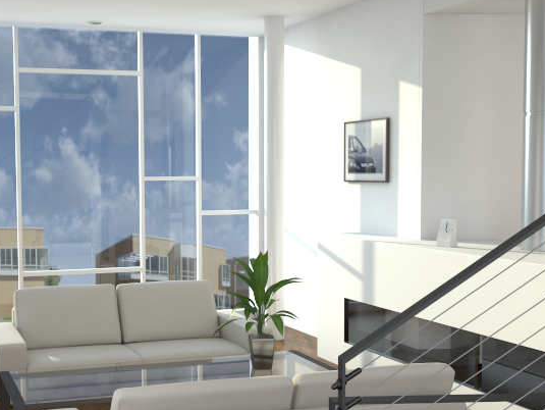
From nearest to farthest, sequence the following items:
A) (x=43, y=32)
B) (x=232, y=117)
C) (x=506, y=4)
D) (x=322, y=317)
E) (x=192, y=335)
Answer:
1. (x=506, y=4)
2. (x=192, y=335)
3. (x=322, y=317)
4. (x=43, y=32)
5. (x=232, y=117)

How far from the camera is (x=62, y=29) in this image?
712 cm

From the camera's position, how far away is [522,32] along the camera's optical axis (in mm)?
5639

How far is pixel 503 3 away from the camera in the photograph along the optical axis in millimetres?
5254

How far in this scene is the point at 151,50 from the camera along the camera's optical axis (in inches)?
292

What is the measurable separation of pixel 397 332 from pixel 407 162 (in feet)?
3.60

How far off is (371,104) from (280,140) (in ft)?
2.91

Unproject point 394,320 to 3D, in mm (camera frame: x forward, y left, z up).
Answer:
(2124, -283, -270)

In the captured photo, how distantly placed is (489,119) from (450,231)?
0.91 meters

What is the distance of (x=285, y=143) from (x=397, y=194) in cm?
175

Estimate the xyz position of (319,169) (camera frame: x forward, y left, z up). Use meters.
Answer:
(6.83, -0.35, 0.26)

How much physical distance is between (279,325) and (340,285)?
1.60 meters

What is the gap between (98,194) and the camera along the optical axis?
728 centimetres

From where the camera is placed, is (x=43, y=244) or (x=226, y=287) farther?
(x=226, y=287)

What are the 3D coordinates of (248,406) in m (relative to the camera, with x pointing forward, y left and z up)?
(3.05, 0.08, -0.68)

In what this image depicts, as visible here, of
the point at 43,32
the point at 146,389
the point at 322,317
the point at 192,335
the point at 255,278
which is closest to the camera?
the point at 146,389

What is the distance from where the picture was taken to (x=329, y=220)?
264 inches

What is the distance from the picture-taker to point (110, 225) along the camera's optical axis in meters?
7.32

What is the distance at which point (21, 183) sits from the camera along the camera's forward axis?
7.02 meters

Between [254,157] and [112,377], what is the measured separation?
150 inches

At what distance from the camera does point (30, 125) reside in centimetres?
704

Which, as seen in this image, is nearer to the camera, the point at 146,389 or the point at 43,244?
the point at 146,389

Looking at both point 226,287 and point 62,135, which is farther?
point 226,287
